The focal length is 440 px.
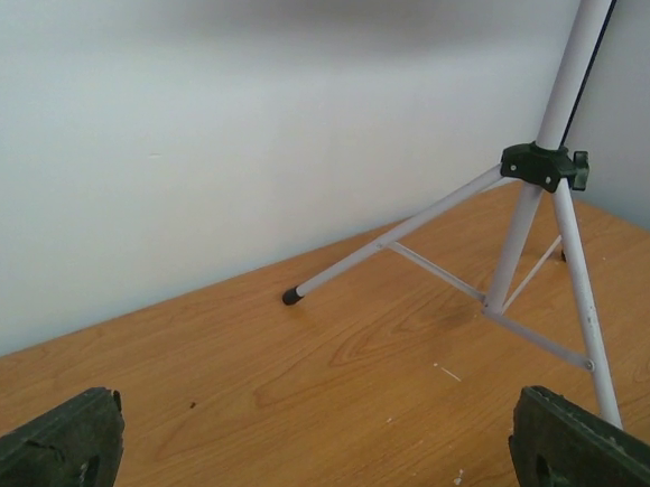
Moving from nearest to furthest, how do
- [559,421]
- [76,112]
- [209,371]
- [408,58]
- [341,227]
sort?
[559,421] < [76,112] < [209,371] < [408,58] < [341,227]

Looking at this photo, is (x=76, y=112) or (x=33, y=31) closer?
(x=33, y=31)

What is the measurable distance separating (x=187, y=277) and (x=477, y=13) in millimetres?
537

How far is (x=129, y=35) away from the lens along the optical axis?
1.330 ft

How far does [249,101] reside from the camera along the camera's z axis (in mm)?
501

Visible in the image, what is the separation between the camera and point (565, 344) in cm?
51.9

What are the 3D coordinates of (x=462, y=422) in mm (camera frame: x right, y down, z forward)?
(135, 177, 430)

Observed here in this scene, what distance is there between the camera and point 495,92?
0.723 meters

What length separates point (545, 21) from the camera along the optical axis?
27.58 inches

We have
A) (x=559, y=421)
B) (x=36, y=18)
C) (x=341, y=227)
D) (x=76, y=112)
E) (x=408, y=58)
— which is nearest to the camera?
(x=559, y=421)

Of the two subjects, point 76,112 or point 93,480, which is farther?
point 76,112

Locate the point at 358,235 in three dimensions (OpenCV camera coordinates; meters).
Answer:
(0.052, -0.012, 0.698)

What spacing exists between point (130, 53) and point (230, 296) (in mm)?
303

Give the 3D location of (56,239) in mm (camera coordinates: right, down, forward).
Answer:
(-289, -5, 458)

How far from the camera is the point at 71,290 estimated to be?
49.4 centimetres

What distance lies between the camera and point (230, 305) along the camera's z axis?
1.830 ft

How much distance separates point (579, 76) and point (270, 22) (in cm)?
30.4

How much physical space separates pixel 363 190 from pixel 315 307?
0.208m

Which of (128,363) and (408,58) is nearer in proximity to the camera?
(128,363)

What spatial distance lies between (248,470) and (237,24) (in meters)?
0.436

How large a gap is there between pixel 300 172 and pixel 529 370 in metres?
0.363

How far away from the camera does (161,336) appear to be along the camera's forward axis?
51.0cm

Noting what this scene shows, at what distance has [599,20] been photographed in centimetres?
32.0
